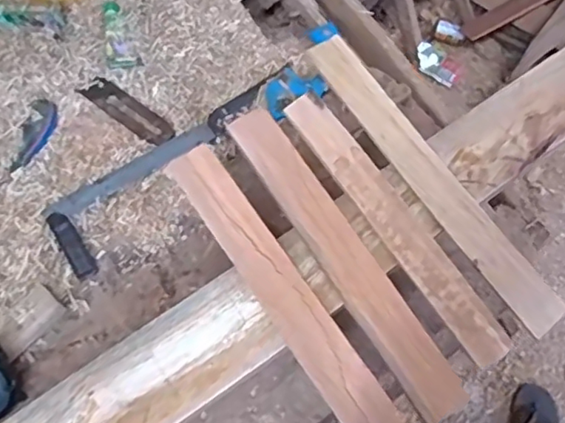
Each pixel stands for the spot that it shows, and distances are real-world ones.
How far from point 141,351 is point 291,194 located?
241 mm

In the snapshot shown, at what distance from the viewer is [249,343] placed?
0.645m

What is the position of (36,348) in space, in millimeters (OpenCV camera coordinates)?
(-305, 169, 746)

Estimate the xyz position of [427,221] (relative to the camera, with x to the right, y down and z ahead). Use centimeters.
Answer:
(17.6, 1.2, 67.4)

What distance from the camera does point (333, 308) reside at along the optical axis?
0.652 meters

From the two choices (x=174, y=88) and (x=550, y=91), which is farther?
(x=174, y=88)

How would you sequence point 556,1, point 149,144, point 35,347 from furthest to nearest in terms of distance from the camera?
point 556,1, point 149,144, point 35,347

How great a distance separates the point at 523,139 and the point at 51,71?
69.0 centimetres

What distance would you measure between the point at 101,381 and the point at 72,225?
23.8 cm

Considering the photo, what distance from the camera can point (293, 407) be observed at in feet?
2.326

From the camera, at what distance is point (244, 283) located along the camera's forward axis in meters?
0.669

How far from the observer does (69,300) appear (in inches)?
30.03

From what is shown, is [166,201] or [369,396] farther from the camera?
[166,201]

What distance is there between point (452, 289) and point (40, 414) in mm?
465

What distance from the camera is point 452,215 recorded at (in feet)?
2.192

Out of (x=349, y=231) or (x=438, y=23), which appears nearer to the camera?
(x=349, y=231)

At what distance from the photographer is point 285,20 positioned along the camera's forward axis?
1.255 metres

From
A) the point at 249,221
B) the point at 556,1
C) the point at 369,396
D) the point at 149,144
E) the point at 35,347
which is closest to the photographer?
the point at 369,396

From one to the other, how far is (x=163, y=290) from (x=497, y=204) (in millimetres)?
494

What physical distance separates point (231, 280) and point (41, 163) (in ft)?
1.227

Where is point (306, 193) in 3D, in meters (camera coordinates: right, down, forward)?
(0.030, -0.023, 0.673)

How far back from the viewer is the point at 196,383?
2.072ft

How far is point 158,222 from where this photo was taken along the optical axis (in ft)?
2.589
